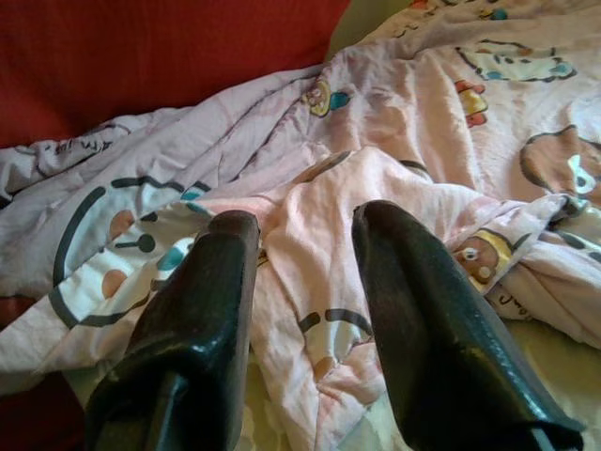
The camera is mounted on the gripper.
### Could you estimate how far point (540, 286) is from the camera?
Depth: 34.6 cm.

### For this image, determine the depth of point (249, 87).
Looks like 56.7 cm.

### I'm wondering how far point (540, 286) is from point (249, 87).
It comes to 45.5 cm.

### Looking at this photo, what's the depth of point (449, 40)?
Approximately 77.4 cm.

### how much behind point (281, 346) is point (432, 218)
6.0 cm, approximately.

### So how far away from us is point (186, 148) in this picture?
It's 45.9 cm away.

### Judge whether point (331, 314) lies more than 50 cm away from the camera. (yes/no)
no

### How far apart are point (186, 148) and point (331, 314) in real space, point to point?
Estimated: 27.1 cm.

